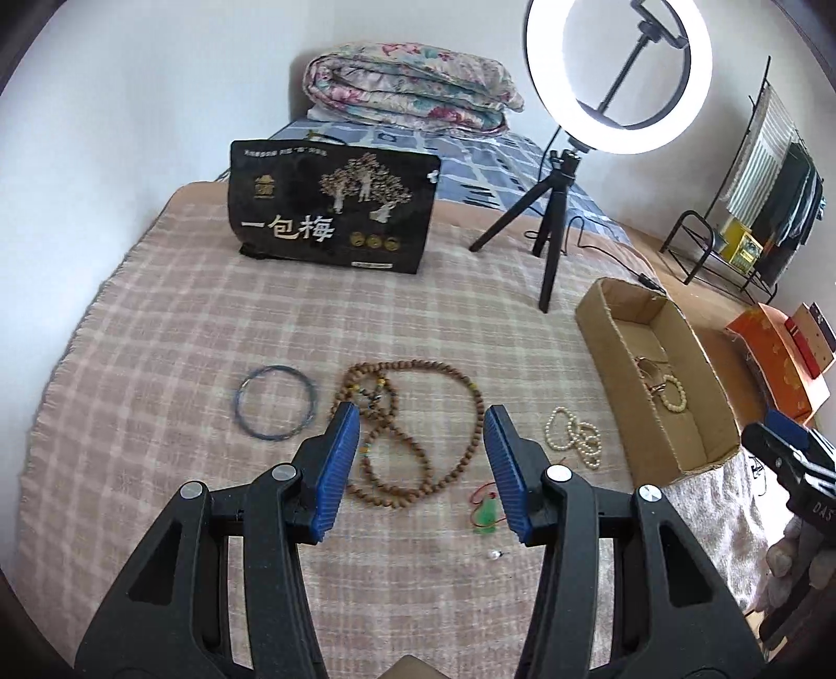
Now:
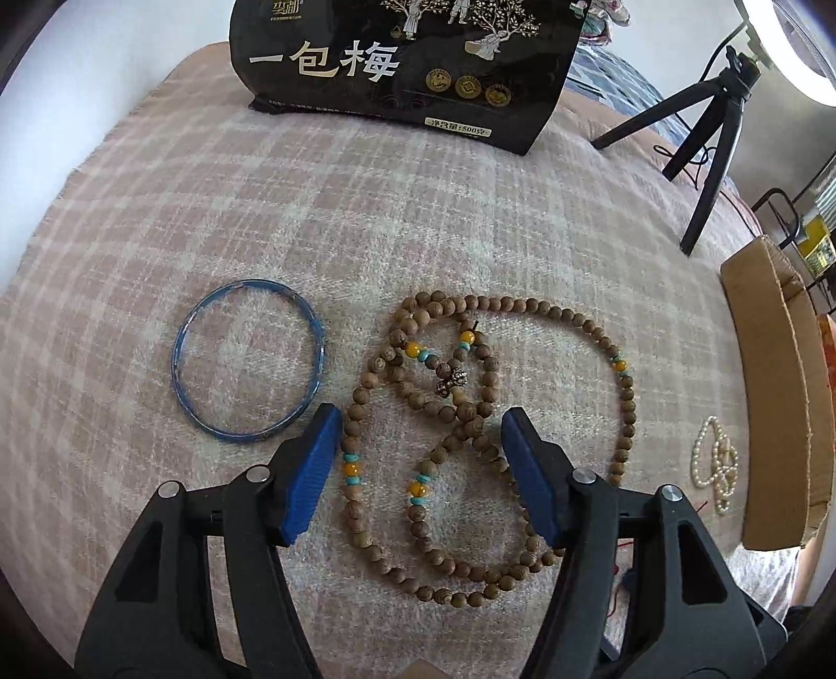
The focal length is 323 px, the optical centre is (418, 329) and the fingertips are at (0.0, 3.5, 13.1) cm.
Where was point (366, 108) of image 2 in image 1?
[316, 257]
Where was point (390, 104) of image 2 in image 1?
[330, 254]
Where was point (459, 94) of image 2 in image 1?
[369, 246]
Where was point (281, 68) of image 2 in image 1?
[263, 231]
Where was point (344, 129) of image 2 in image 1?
[304, 272]
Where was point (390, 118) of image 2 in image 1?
[331, 263]
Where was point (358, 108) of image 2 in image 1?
[311, 257]
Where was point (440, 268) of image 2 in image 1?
[365, 351]
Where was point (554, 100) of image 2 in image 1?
[424, 240]
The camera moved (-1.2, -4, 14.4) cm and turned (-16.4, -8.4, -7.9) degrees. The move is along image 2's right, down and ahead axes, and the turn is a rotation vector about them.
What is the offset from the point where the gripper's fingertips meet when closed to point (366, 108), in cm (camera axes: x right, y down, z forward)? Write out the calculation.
In image 1: (316, 257)
Lens distortion: too large to triangulate
Depth ≈ 18.6 cm
Right of the camera ≈ -3.7 cm
Down from the camera ≈ -15.5 cm
From the fingertips = (right, down, depth) − fingertips = (-3.7, -15.5, 18.6) − (0.0, 3.5, 13.1) = (-3.7, -19.0, 5.5) cm
Between the fingers? no
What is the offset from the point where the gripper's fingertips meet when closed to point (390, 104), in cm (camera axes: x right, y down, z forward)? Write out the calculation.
In image 1: (330, 254)
Lens distortion: too large to triangulate
Depth ≈ 18.1 cm
Right of the camera ≈ -1.9 cm
Down from the camera ≈ -15.3 cm
From the fingertips = (right, down, depth) − fingertips = (-1.9, -15.3, 18.1) − (0.0, 3.5, 13.1) = (-1.9, -18.8, 5.0) cm
Between the fingers? no
